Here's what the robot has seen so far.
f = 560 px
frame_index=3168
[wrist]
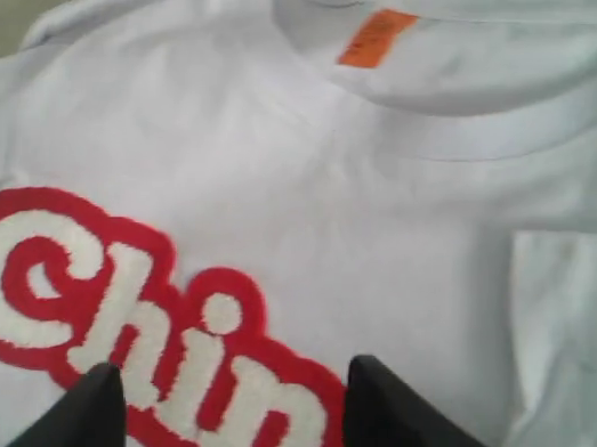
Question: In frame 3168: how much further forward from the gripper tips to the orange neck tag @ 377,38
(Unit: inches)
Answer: 5.4 in.

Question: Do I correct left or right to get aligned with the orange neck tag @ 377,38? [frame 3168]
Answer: Right.

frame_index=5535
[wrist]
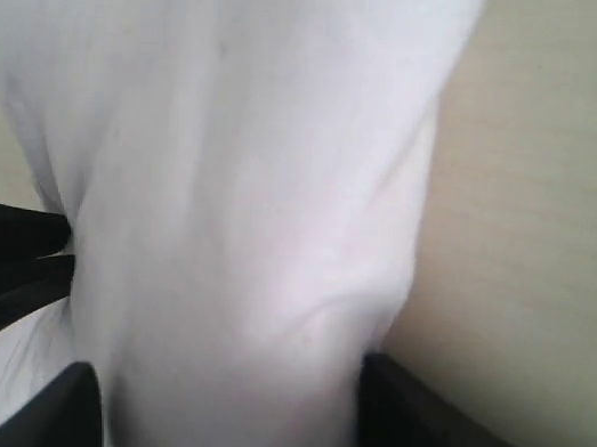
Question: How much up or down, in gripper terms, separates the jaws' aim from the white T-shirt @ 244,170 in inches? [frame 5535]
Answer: Up: 2.0 in.

